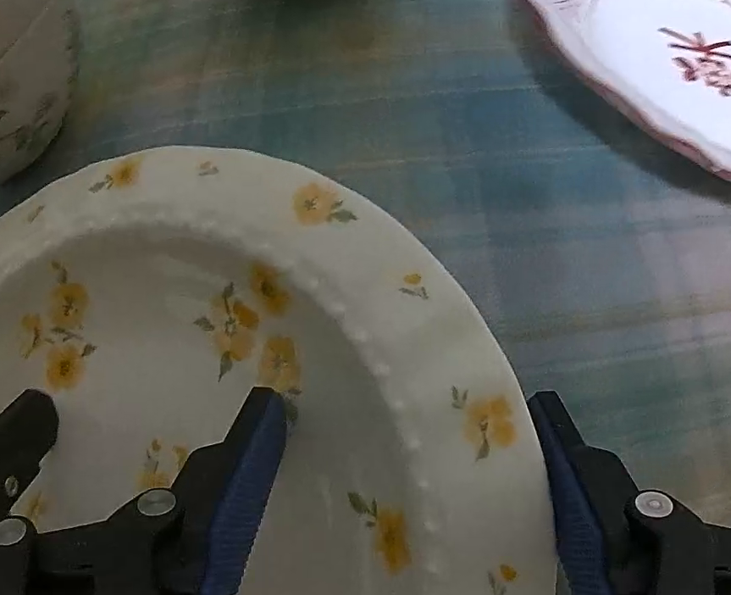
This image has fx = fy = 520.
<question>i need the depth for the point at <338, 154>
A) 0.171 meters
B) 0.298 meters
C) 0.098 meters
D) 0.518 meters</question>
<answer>A) 0.171 meters</answer>
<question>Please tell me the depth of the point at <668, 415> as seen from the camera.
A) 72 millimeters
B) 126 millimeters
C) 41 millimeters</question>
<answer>B) 126 millimeters</answer>
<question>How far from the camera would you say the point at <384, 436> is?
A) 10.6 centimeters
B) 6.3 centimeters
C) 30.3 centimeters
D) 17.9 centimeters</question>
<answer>A) 10.6 centimeters</answer>
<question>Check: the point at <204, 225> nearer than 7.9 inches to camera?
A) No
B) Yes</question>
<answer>B) Yes</answer>
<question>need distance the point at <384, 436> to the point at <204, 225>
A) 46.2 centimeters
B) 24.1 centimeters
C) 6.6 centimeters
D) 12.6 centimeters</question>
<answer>C) 6.6 centimeters</answer>
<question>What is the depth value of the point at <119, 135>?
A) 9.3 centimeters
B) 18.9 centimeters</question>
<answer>B) 18.9 centimeters</answer>
